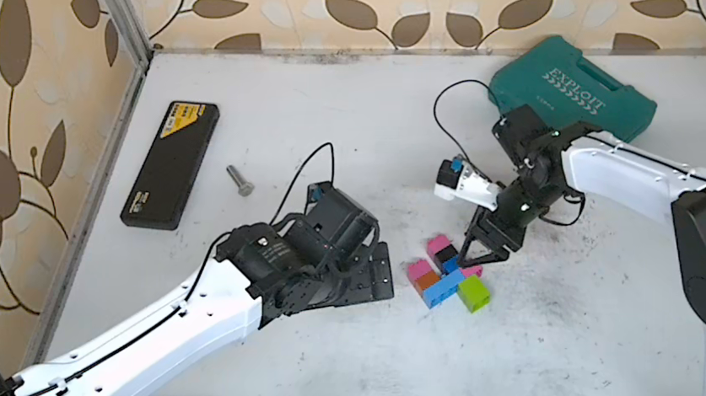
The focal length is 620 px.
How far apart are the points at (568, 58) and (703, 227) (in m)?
0.666
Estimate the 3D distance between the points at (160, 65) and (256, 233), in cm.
75.5
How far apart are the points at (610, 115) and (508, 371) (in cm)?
47.4
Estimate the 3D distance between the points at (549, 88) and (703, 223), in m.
0.602
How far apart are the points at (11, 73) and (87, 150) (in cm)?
25.2
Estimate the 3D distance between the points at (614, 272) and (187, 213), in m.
0.679
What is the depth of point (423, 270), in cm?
92.3
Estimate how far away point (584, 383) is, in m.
0.842
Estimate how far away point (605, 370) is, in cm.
85.1
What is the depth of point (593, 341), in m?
0.874
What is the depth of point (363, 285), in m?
0.711
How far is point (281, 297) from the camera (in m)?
0.550
